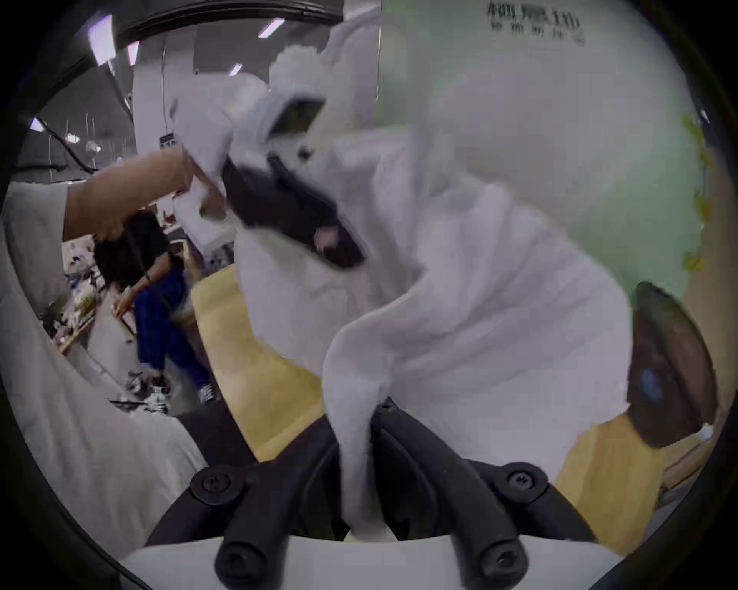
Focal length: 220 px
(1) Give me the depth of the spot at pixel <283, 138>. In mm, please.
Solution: 111mm
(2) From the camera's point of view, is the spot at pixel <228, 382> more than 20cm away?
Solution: yes
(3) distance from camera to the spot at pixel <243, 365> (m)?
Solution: 0.308m
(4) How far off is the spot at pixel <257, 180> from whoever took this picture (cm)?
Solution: 10.7cm
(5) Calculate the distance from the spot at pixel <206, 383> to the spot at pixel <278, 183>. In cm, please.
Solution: 124.0cm
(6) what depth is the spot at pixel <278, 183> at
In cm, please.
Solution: 11.1cm
